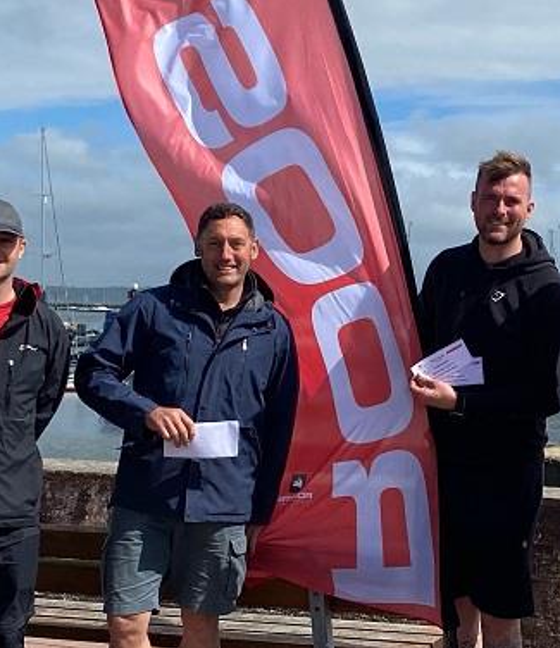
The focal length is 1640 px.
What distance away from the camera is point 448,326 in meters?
5.47

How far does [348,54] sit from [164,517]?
65.7 inches

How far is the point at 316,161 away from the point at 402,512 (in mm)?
1222

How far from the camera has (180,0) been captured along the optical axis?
566cm

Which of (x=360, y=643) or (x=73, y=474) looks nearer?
(x=360, y=643)

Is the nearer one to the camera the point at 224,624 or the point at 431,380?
the point at 431,380

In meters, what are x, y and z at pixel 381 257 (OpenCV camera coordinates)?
(0.35, -0.23, 5.60)

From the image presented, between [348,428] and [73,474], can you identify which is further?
[73,474]

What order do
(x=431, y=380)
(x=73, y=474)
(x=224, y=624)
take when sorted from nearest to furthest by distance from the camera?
(x=431, y=380) < (x=224, y=624) < (x=73, y=474)

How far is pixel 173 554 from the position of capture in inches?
218

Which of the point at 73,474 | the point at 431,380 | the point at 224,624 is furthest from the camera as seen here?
the point at 73,474

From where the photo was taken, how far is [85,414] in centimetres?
7280

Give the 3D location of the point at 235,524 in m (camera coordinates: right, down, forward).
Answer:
(-0.14, 0.66, 5.48)

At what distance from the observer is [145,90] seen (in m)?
5.67

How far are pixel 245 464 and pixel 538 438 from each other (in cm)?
98

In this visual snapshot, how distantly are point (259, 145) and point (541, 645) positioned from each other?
314cm

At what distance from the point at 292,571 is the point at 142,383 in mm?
869

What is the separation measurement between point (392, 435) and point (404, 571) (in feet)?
1.49

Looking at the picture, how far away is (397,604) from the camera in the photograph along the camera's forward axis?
18.2ft

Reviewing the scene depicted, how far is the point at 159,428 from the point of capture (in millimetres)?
5292

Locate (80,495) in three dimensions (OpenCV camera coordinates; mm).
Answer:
(-1036, 890, 8742)

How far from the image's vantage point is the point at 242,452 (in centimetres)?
546

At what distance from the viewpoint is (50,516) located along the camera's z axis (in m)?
8.77
